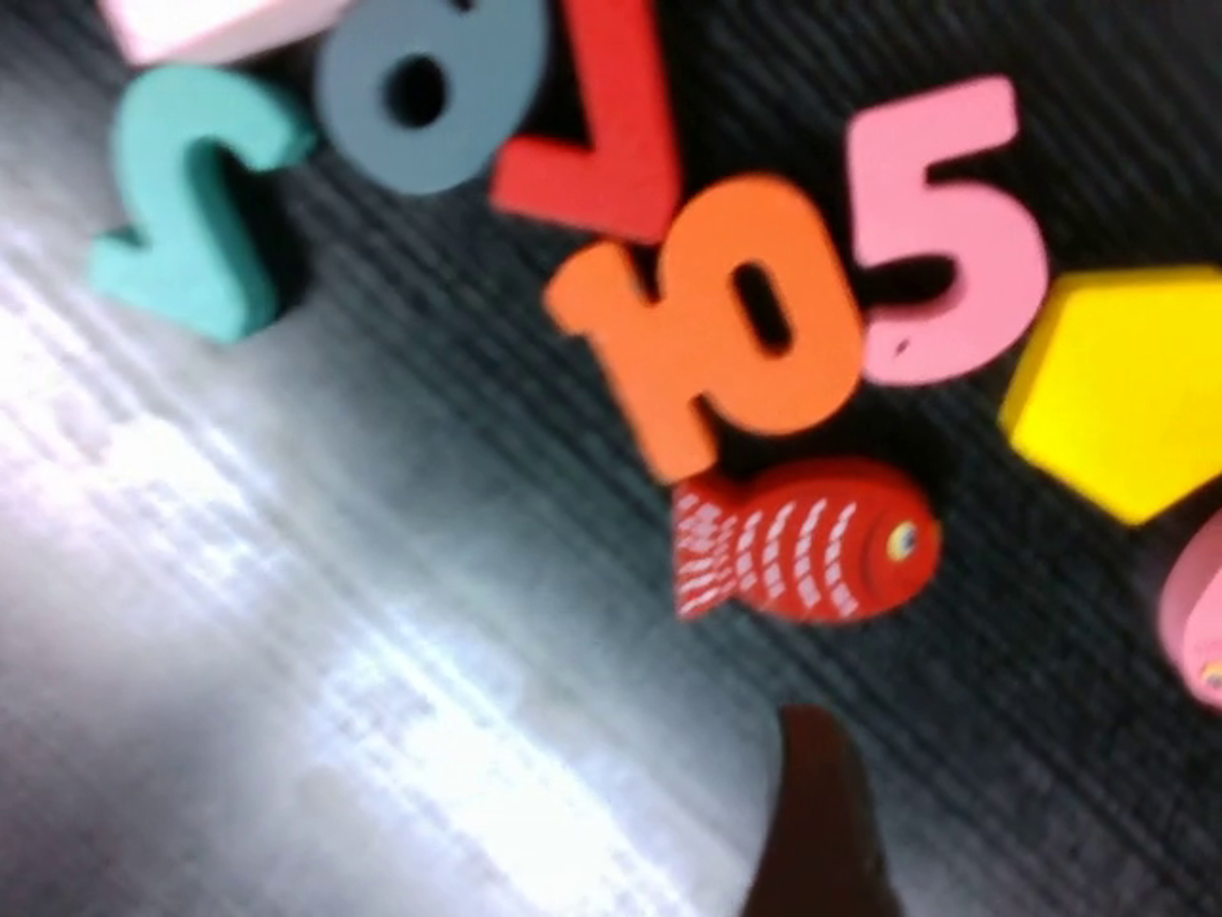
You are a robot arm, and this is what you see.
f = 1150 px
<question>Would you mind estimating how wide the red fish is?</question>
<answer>Somewhere near 2.4 cm.</answer>
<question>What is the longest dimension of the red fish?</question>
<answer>3.9 cm, roughly.</answer>
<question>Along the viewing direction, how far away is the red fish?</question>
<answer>17.1 cm.</answer>
